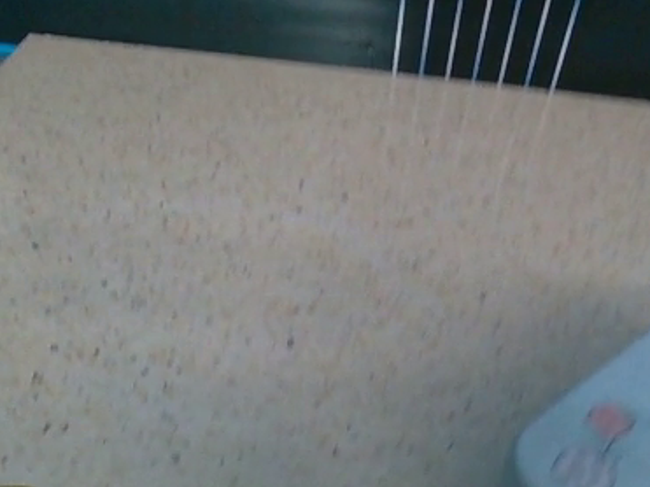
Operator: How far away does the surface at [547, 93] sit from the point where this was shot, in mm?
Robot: 466 mm
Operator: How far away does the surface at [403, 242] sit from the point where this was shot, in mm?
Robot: 349 mm
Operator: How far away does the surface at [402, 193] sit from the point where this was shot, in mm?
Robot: 379 mm
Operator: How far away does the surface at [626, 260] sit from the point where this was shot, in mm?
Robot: 345 mm
